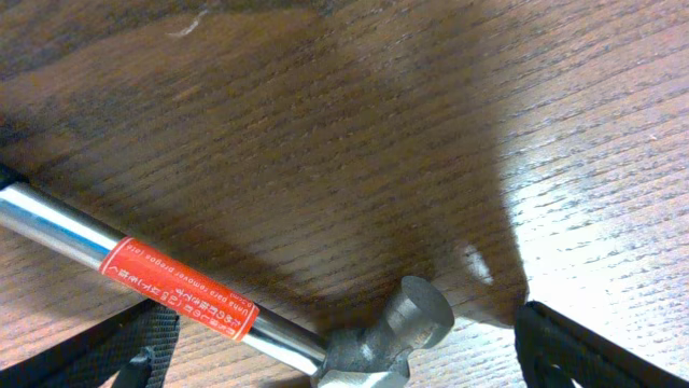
- What is the true 3D distance from the spot at (237, 156) to the spot at (290, 56)?
A. 1.1cm
B. 0.5cm
C. 5.5cm
D. 2.5cm
- D. 2.5cm
- How far does the camera sit from the spot at (163, 157)?
A. 4.6cm
B. 2.6cm
C. 8.0cm
- C. 8.0cm
- For the spot at (290, 56) and the spot at (304, 322), which is farther from the camera?
A. the spot at (304, 322)
B. the spot at (290, 56)
- A. the spot at (304, 322)
